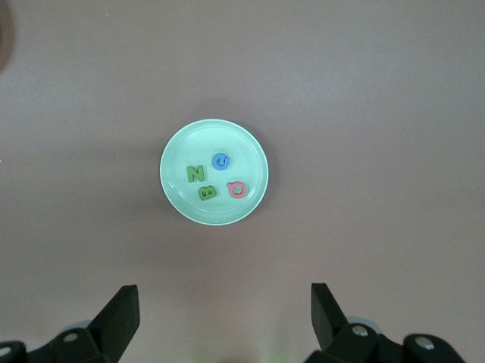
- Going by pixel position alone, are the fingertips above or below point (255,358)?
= above
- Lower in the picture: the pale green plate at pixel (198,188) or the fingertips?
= the fingertips
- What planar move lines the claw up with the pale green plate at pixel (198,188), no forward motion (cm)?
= left: 7.4; up: 0.2
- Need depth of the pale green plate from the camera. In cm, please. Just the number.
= 56.4
